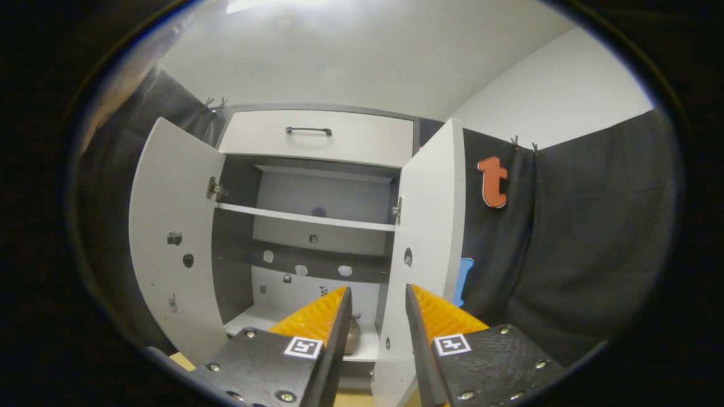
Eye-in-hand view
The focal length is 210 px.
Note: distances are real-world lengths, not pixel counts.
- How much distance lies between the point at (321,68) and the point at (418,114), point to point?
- 146.8 centimeters.
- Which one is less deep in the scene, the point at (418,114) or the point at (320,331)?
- The point at (320,331).
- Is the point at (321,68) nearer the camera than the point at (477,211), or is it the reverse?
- The point at (477,211).
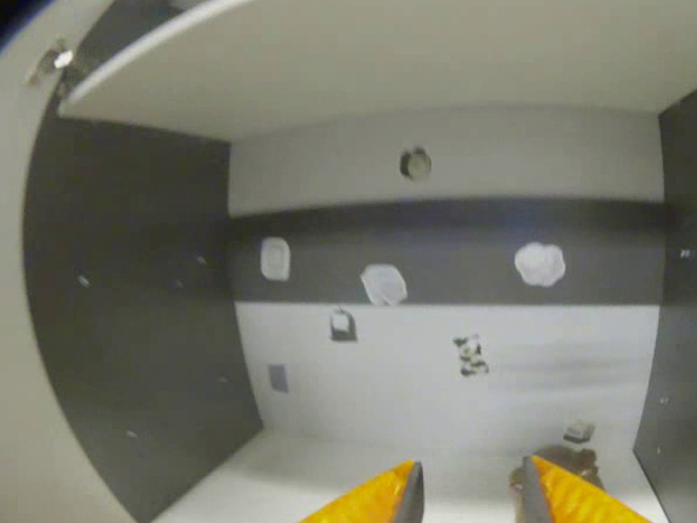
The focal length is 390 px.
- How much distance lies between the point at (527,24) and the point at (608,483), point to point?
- 47.8 centimeters.
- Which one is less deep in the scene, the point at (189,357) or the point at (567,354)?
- The point at (567,354).
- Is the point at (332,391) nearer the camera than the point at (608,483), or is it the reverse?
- The point at (608,483).
